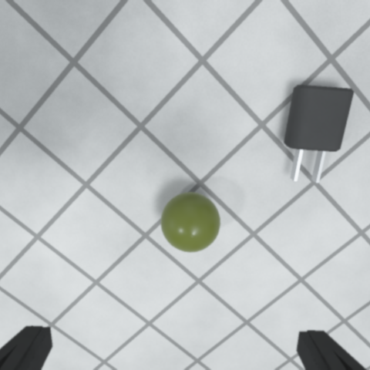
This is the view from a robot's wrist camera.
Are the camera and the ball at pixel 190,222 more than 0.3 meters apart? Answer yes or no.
No
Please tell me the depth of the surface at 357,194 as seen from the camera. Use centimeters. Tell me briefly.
The surface at 357,194 sits 19.5 centimeters from the camera.
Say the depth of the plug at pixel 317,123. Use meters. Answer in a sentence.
The plug at pixel 317,123 is at a depth of 0.164 meters.
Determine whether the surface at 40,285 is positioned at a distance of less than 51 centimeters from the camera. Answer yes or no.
Yes
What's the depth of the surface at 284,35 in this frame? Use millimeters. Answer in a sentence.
The distance from the camera to the surface at 284,35 is 165 millimeters.
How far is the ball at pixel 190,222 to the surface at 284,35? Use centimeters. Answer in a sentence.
The vector from the ball at pixel 190,222 to the surface at 284,35 has a length of 11.0 centimeters.
